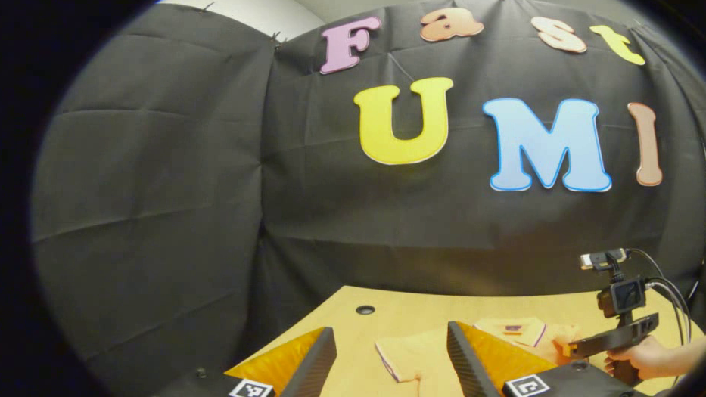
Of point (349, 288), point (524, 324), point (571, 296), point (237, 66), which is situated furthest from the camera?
point (237, 66)

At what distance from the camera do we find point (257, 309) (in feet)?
3.412

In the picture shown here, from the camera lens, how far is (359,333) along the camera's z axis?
0.544m

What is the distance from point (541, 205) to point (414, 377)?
0.647 m

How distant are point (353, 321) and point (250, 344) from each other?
2.369 feet

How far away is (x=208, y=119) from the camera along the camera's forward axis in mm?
938

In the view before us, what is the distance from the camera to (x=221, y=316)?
82.6cm

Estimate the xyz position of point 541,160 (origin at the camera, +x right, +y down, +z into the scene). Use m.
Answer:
(0.569, -0.152, 0.573)

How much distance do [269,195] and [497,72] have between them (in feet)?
3.746

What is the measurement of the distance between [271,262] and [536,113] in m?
1.316

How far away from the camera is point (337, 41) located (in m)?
1.105

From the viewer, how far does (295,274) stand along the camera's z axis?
1030 mm

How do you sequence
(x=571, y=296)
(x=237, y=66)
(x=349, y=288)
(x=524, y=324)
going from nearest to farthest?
(x=524, y=324)
(x=571, y=296)
(x=349, y=288)
(x=237, y=66)

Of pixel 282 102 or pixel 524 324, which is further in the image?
pixel 282 102

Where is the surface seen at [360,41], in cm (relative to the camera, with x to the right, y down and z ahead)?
(-0.2, -95.6, 103.5)

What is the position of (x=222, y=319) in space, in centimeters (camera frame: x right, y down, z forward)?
(-60.2, 56.9, 82.4)

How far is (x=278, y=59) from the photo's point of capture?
126.4 centimetres

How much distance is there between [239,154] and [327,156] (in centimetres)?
48.0

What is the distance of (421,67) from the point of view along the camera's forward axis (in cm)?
82.6

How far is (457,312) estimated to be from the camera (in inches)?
23.26

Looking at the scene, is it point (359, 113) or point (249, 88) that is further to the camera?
point (249, 88)

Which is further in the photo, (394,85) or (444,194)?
(394,85)

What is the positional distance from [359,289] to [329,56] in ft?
4.307
